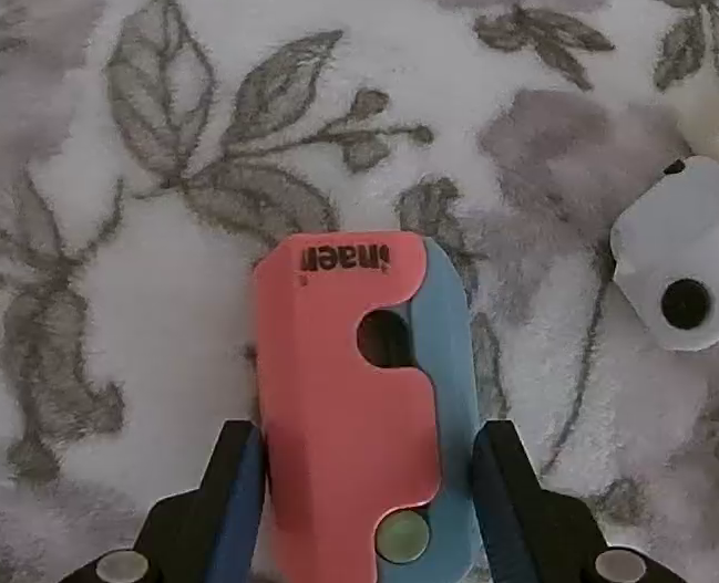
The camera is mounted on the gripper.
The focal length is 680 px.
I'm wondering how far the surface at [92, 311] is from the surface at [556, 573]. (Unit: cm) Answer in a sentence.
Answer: The real-world distance between the surface at [556, 573] and the surface at [92, 311] is approximately 11cm.
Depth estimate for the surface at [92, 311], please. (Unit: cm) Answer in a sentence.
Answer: The z-distance from the camera to the surface at [92, 311] is 14cm.
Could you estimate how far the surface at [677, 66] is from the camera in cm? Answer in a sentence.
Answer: The surface at [677, 66] sits 17cm from the camera.
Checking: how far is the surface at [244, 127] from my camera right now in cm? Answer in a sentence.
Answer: From the viewpoint of this photo, the surface at [244, 127] is 15cm away.
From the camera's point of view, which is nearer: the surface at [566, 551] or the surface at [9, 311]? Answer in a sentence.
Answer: In the depth comparison of the surface at [566, 551] and the surface at [9, 311], the closer one is the surface at [566, 551].
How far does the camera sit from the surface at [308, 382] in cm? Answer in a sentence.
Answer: From where the picture was taken, the surface at [308, 382] is about 12cm away.
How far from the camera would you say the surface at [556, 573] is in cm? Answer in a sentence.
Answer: Measured from the camera, the surface at [556, 573] is 8cm away.
